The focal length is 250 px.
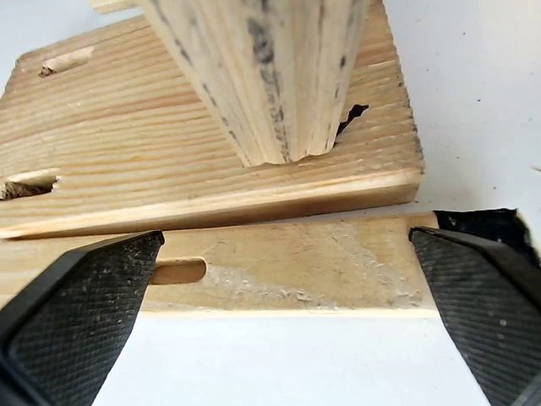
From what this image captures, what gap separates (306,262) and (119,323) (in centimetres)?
6.4

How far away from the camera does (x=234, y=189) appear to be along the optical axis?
10.5cm

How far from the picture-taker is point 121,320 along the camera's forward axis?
7.2 centimetres

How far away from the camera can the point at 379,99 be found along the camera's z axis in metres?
0.103

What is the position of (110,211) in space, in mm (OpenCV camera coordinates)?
(-75, -3, 115)

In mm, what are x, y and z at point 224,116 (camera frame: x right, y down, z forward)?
(-15, -30, 75)

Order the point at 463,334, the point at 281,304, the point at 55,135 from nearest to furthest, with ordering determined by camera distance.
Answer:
the point at 463,334 < the point at 281,304 < the point at 55,135

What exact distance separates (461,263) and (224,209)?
84mm

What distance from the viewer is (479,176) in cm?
11.3

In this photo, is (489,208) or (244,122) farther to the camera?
(489,208)

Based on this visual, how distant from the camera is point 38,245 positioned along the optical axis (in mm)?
129

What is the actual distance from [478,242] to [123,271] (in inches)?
3.86

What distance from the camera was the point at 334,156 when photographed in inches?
3.92

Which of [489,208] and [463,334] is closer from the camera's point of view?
[463,334]

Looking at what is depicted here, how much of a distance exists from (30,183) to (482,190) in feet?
0.739

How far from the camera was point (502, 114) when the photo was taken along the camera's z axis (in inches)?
4.75

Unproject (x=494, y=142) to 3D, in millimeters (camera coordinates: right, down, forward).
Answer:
(99, -35, 117)

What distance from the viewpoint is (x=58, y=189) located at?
127mm

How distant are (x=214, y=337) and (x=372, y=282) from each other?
7.2 centimetres

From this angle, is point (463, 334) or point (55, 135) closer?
point (463, 334)

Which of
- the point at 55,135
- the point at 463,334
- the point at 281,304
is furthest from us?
the point at 55,135

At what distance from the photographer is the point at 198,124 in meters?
0.121

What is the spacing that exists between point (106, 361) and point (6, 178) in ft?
0.457
